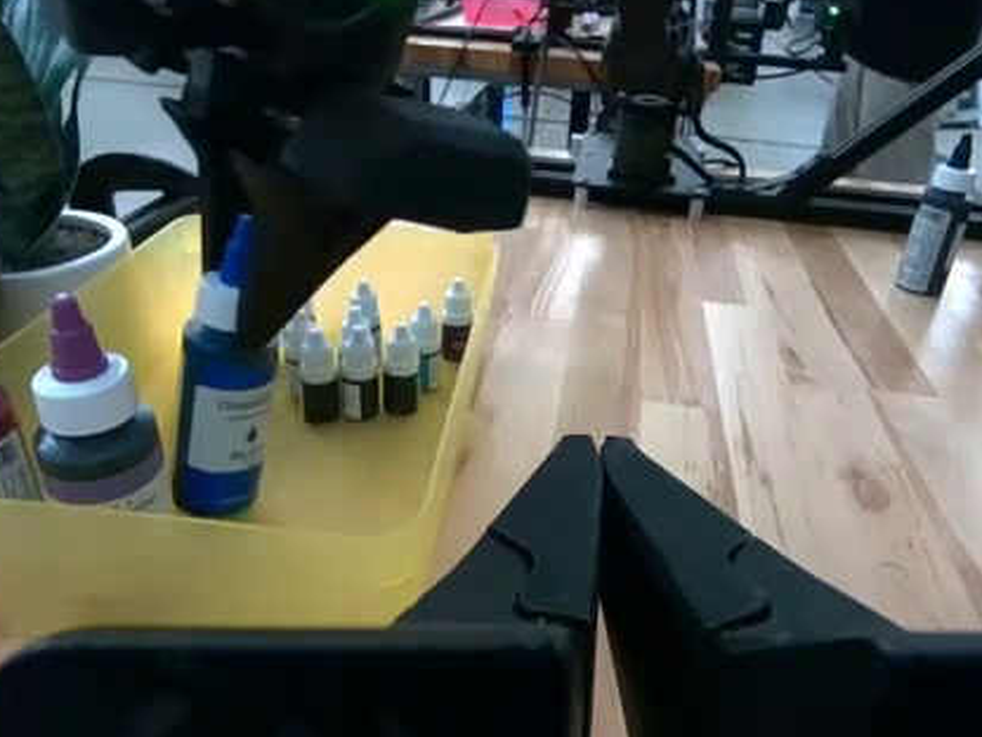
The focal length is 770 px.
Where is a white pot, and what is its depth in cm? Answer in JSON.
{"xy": [29, 289], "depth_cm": 34.1}
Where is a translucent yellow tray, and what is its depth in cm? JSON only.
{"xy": [24, 570], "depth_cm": 23.3}
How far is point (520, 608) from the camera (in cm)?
6.1
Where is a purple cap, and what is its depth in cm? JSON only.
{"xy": [76, 360], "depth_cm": 22.2}
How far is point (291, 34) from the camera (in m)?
0.22
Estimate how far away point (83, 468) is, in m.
0.23
